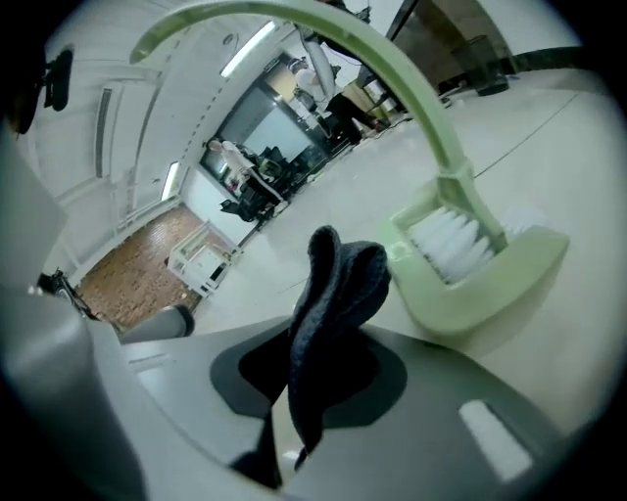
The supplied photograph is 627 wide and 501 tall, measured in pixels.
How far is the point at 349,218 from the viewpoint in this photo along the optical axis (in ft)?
1.291

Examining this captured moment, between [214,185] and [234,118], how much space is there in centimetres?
172.6

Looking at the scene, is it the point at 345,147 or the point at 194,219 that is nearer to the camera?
the point at 345,147

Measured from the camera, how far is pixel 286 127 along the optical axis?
8.758ft

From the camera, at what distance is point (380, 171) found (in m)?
0.473

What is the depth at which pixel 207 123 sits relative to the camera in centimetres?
235.0

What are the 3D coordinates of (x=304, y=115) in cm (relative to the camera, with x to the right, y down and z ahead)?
(-20.7, -266.8, 247.7)

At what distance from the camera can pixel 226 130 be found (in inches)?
107.40

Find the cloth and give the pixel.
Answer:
(337, 285)

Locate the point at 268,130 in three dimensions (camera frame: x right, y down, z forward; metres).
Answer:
(-1.004, -2.546, 2.729)

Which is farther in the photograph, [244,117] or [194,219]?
[194,219]

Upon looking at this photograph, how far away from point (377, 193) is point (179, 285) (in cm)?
414.4

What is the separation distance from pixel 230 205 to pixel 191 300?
7.741ft

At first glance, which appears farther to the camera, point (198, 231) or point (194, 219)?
point (194, 219)

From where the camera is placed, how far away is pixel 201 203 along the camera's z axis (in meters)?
3.563

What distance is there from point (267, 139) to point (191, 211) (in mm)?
3082

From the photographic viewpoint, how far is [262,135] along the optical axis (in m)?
2.803

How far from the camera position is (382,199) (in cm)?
33.5
